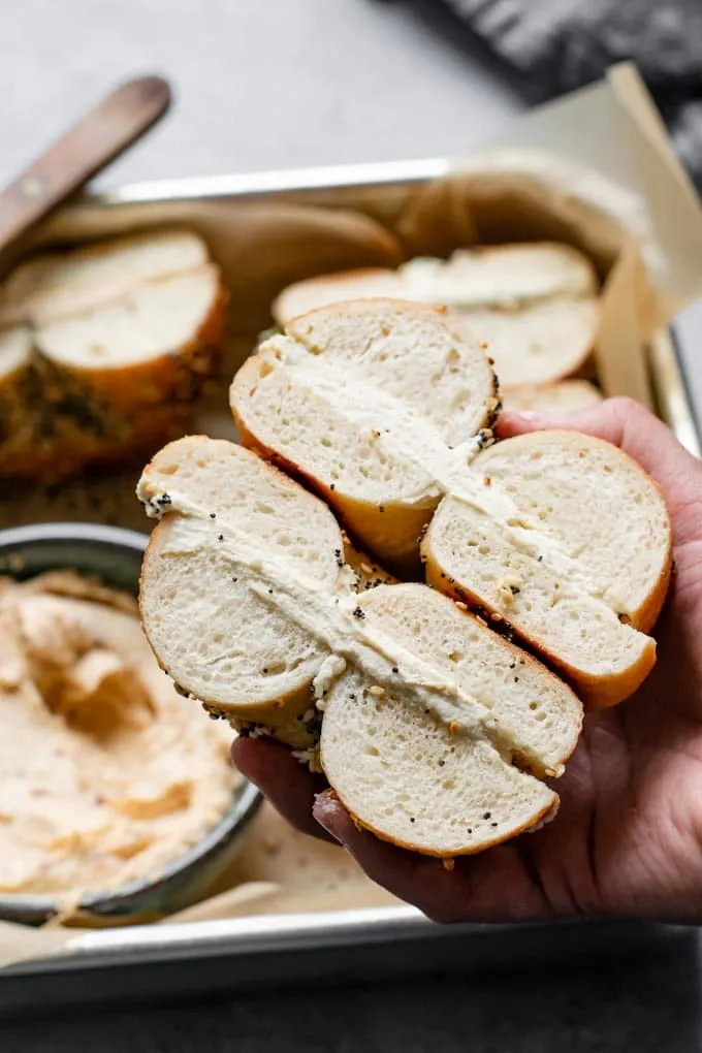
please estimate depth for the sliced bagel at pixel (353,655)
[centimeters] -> 37.4cm
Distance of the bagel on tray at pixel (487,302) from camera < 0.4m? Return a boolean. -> False
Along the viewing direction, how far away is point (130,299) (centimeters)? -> 51.4cm
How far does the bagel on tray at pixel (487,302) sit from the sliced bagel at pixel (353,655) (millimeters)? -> 177mm
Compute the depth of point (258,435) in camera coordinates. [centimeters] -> 38.7cm
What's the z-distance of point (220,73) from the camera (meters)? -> 0.618m
